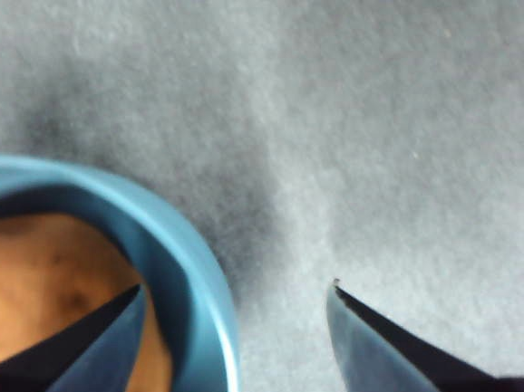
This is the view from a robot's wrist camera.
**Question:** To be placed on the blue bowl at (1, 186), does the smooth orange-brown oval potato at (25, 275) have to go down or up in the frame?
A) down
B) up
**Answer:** B) up

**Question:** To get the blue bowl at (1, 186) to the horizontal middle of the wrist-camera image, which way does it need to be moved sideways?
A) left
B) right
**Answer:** B) right

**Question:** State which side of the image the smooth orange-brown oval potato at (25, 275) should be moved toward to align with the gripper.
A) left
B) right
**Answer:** B) right

